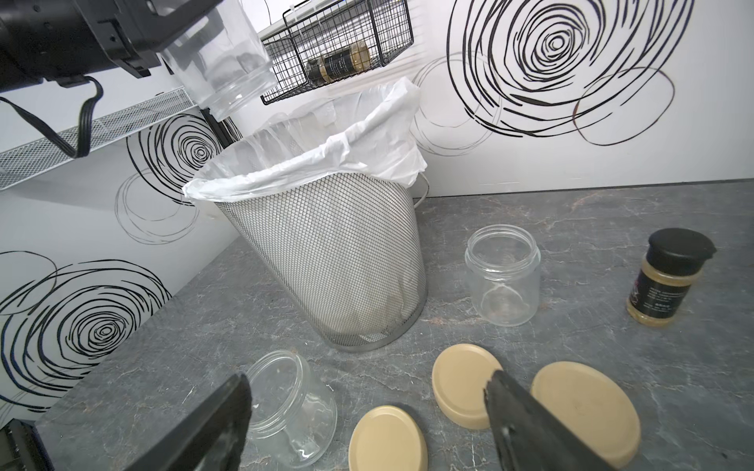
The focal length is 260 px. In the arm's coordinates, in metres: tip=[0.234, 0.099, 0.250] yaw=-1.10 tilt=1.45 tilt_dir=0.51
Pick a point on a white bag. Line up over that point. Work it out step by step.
White bag: pixel (366, 134)
Where the gripper would land: below the picture
Offset right in the picture ≈ 0.007 m
Offset up in the picture ≈ 0.190 m
Picture right, in the arm's axes = (cos(yaw), sin(yaw)) = (cos(-1.10), sin(-1.10)) = (0.454, -0.891)
Picture up, in the arm's axes = (-sin(yaw), cos(yaw)) = (0.891, 0.454)
Move = offset right × picture right + offset up × picture up = 0.007 × (0.454, -0.891) + 0.190 × (0.891, 0.454) = (0.172, 0.080) m
Target = tip + move = (0.234, 0.099) + (0.172, 0.080) = (0.406, 0.179) m
Length of the move = √(0.172² + 0.080²) = 0.190 m
Already lined up (within 0.02 m)? 0.190 ≥ 0.02, so no
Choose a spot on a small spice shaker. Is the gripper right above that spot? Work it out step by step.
Small spice shaker: pixel (669, 277)
Where the gripper would land: below the picture
Offset right in the picture ≈ 0.251 m
Offset up in the picture ≈ 0.143 m
Picture right, in the arm's axes = (cos(yaw), sin(yaw)) = (cos(-1.10), sin(-1.10)) = (0.454, -0.891)
Picture up, in the arm's axes = (-sin(yaw), cos(yaw)) = (0.891, 0.454)
Move = offset right × picture right + offset up × picture up = 0.251 × (0.454, -0.891) + 0.143 × (0.891, 0.454) = (0.241, -0.159) m
Target = tip + move = (0.234, 0.099) + (0.241, -0.159) = (0.475, -0.060) m
Length of the move = √(0.241² + (-0.159)²) = 0.289 m
Lined up (within 0.02 m)? 0.289 ≥ 0.02, so no
